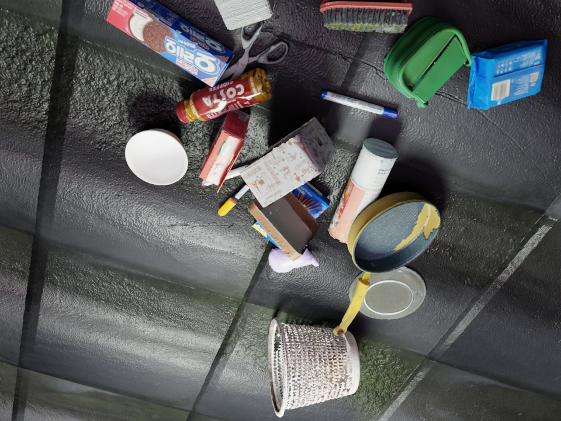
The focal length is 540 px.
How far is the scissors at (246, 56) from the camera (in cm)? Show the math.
Edges: (221, 74), (289, 51)
Actual size parallel to the image plane ≈ 12.6 cm
Apparent size = √((289 − 221)² + (74 − 51)²) = 72 px
Distance = focal length × actual size ÷ apparent size = 540 × 12.6 ÷ 72 = 94.5 cm
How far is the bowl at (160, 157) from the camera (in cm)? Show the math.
Edges: (124, 157), (187, 157)
Actual size parallel to the image plane ≈ 12.1 cm
Apparent size = 187 − 124 = 63 px
Distance = focal length × actual size ÷ apparent size = 540 × 12.1 ÷ 63 = 103.7 cm
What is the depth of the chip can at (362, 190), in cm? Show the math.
Edges: (384, 141), (336, 239)
Actual size parallel to the image plane ≈ 21.8 cm
Apparent size = √((384 − 336)² + (239 − 141)²) = 109 px
Distance = focal length × actual size ÷ apparent size = 540 × 21.8 ÷ 109 = 108.0 cm
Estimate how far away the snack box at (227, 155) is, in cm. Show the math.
Edges: (244, 111), (206, 186)
Actual size parallel to the image plane ≈ 15.5 cm
Apparent size = √((244 − 206)² + (186 − 111)²) = 84 px
Distance = focal length × actual size ÷ apparent size = 540 × 15.5 ÷ 84 = 99.6 cm
